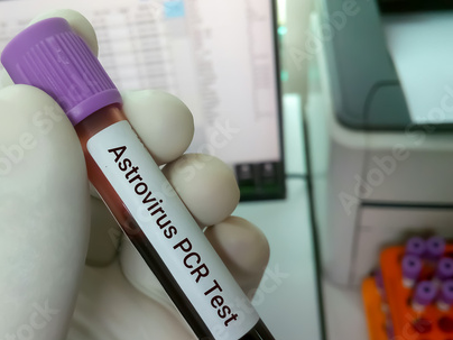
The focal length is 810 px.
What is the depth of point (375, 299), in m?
0.22
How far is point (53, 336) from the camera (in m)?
0.15
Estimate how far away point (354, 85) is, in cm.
18.4
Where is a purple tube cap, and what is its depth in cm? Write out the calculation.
Pixel: (59, 67)
Edges: (17, 35), (109, 104)
Size in pixels = √((109 − 17)² + (104 − 35)²) = 115 px
Actual size ≈ 2.1 cm
Depth = focal length × actual size ÷ size in pixels = 810 × 2.1 ÷ 115 = 14.8 cm
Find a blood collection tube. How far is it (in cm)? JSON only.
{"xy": [149, 207], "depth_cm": 15.0}
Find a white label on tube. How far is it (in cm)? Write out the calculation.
Pixel: (173, 233)
Edges: (103, 130), (242, 334)
Size in pixels = √((242 − 103)² + (334 − 130)²) = 247 px
Actual size ≈ 4.6 cm
Depth = focal length × actual size ÷ size in pixels = 810 × 4.6 ÷ 247 = 15.1 cm
